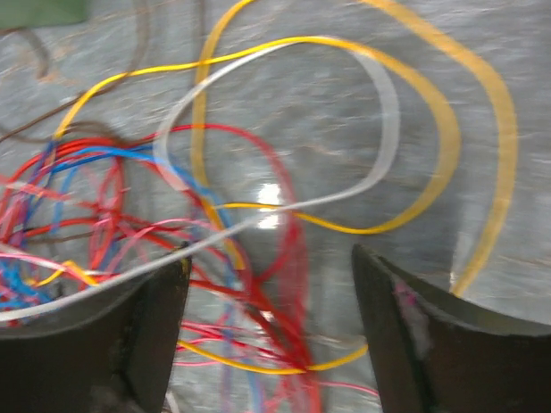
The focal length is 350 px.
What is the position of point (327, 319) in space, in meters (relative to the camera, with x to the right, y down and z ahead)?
(0.023, 0.051, 0.157)

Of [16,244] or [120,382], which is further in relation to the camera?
[16,244]

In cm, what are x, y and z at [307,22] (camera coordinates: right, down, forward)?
(1.4, -8.2, 15.4)

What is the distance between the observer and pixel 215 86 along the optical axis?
16.9cm

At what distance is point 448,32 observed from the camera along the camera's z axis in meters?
0.137

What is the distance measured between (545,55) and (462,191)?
0.057 metres

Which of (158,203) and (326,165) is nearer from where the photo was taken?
(326,165)

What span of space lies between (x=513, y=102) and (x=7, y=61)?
0.272m

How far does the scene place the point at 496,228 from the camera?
135 mm

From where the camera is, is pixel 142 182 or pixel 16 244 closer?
pixel 142 182

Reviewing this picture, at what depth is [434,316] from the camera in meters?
0.076

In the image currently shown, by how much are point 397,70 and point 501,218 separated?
0.237 feet

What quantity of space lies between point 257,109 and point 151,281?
9.5 centimetres

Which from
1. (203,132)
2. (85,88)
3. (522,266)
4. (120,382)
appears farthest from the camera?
(85,88)

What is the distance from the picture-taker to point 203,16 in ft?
0.556

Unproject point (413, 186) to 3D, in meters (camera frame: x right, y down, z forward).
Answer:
(0.057, -0.008, 0.143)

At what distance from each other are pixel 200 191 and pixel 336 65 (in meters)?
0.086

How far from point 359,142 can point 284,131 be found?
0.112 feet

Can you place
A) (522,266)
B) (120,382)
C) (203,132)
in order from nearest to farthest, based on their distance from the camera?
(120,382), (522,266), (203,132)

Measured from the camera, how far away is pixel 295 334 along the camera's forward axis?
0.161 m

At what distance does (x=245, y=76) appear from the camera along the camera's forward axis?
16.4 cm

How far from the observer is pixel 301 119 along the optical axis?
6.18 inches

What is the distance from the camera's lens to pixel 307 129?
156 millimetres
